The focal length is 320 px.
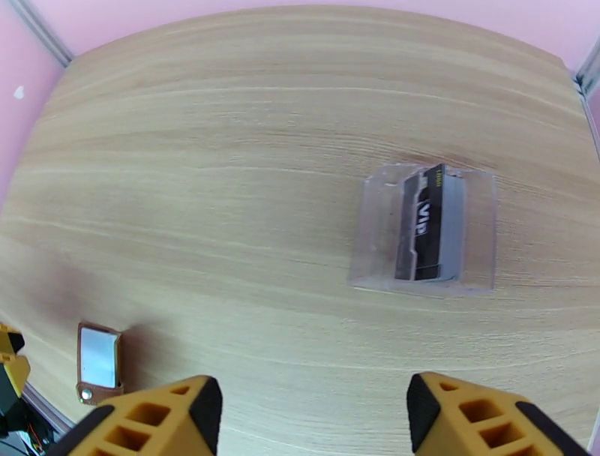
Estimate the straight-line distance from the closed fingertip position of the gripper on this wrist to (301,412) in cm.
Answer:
20.4

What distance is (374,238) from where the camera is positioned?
0.30m

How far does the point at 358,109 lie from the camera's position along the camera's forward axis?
0.34m

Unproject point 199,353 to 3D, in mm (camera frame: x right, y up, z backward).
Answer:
(-113, -117, -284)

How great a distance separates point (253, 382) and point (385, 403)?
123 mm

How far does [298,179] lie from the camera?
0.32 meters

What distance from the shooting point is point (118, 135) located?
15.00 inches

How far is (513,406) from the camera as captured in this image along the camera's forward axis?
0.197 feet

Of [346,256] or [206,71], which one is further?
[206,71]

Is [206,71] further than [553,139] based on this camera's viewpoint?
Yes

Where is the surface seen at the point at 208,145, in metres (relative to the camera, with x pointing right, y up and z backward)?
(-0.124, 0.107, -0.350)

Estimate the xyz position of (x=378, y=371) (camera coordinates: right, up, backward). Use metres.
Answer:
(0.058, -0.122, -0.262)

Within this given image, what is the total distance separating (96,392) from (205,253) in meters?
0.22

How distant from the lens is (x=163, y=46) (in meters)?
0.43

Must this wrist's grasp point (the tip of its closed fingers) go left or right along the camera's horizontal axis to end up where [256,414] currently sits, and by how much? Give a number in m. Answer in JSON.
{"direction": "left", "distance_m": 0.056}

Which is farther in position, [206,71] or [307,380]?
[206,71]

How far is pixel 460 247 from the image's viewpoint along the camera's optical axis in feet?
0.72

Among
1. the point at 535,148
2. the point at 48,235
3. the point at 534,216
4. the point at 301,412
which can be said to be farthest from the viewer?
the point at 48,235

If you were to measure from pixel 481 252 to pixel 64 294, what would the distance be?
0.52m

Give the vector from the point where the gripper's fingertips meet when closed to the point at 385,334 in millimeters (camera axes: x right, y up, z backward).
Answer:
(62, -40, -181)

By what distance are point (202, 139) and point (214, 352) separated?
0.24m

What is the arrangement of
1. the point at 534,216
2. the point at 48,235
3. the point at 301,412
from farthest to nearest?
the point at 48,235
the point at 534,216
the point at 301,412

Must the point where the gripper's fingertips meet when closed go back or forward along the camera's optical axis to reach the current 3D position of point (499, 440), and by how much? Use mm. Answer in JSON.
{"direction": "back", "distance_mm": 33}

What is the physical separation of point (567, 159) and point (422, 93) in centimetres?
21.5

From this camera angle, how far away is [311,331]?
0.916 feet

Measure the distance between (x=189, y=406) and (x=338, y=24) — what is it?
1.596 ft

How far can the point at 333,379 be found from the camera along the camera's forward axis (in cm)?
26.4
